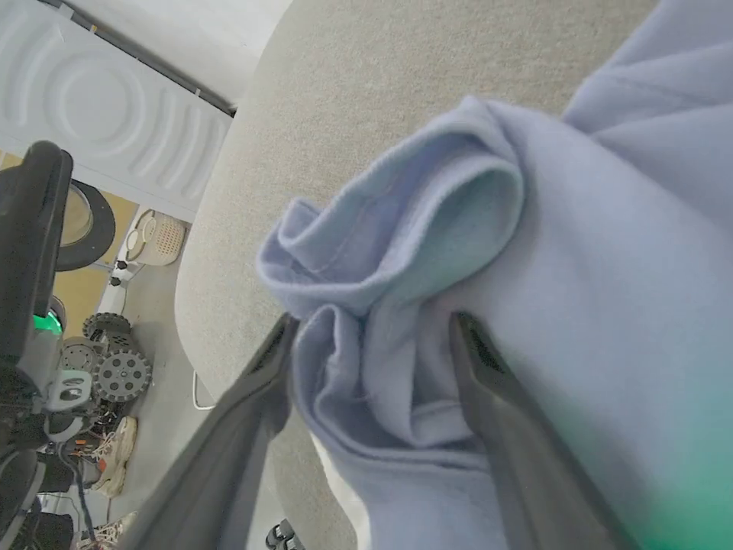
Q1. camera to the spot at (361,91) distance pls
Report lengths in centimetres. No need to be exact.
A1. 23cm

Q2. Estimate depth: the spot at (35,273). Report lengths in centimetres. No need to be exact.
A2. 16cm

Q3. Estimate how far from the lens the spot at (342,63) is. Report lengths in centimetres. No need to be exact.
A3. 25cm

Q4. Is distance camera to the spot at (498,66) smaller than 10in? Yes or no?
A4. yes

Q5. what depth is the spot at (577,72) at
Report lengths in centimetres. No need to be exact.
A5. 13cm

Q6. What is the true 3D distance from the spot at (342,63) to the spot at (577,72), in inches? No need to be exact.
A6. 7in

